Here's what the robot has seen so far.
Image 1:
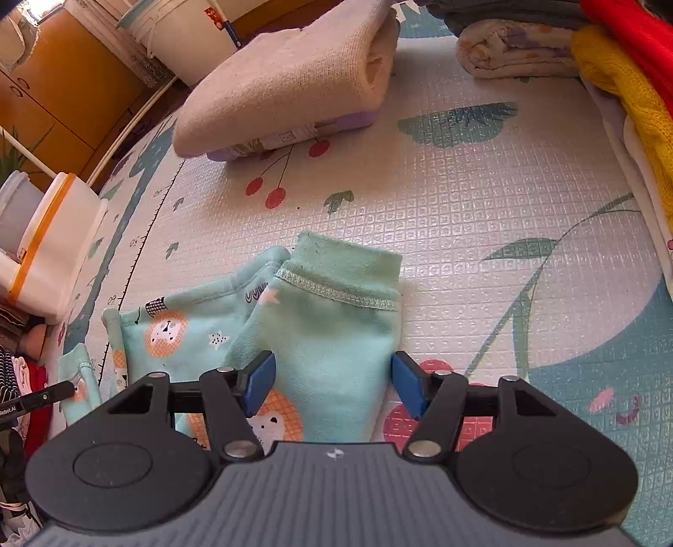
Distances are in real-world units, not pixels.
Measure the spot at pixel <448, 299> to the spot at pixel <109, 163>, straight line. 136.9 cm
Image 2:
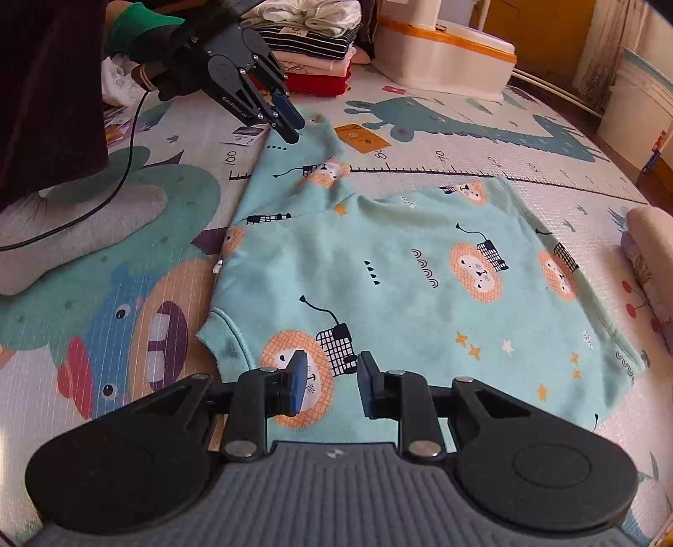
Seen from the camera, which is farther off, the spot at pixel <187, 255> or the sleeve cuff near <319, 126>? The sleeve cuff near <319, 126>
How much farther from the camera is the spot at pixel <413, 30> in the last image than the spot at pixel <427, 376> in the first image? 42.3 cm
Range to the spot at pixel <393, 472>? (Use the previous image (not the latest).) 4.9 cm
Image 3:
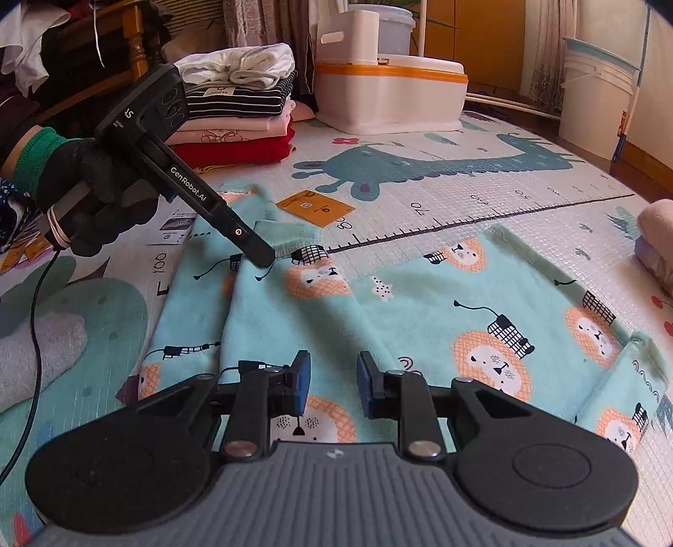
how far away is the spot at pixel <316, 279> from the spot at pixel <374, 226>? 13.7 cm
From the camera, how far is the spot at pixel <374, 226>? 33.5 cm
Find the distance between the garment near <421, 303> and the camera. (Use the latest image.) 23.6 cm
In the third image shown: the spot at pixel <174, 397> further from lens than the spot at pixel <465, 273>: No
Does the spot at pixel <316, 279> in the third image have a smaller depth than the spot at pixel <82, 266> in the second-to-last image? Yes
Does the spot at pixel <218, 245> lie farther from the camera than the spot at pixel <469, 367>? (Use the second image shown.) Yes
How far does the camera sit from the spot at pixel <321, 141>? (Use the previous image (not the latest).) 40.0 cm
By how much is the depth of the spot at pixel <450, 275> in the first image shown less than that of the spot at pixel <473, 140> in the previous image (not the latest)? 31.0 cm
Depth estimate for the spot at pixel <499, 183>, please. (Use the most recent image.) 43.9 cm
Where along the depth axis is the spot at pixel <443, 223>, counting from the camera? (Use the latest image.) 33.9 cm
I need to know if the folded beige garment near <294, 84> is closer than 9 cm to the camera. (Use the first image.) No
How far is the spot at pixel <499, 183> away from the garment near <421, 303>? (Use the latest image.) 33.9 cm
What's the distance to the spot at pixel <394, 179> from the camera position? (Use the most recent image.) 43.2 cm
